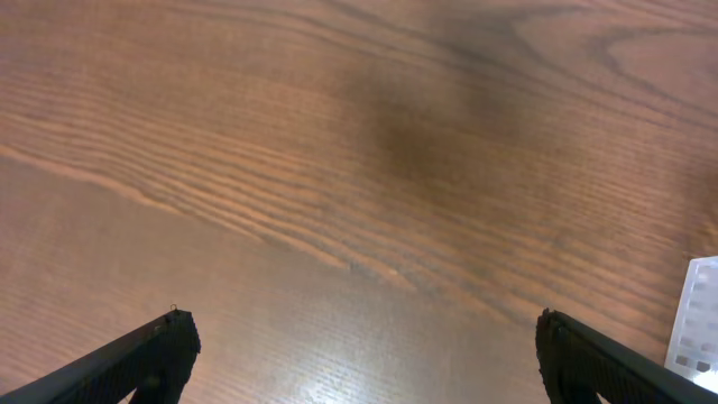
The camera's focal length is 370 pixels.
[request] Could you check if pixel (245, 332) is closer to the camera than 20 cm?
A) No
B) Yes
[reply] A
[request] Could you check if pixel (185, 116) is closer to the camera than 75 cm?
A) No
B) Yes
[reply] B
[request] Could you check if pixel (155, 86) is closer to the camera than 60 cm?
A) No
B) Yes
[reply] B
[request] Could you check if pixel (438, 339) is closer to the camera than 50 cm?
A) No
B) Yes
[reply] B
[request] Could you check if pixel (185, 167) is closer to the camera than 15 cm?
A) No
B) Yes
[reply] A
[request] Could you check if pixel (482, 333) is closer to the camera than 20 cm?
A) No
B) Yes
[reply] A
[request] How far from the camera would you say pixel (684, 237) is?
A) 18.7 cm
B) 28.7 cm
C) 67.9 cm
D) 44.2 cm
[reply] B
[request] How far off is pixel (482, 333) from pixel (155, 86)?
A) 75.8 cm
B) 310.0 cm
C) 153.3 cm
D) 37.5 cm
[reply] D
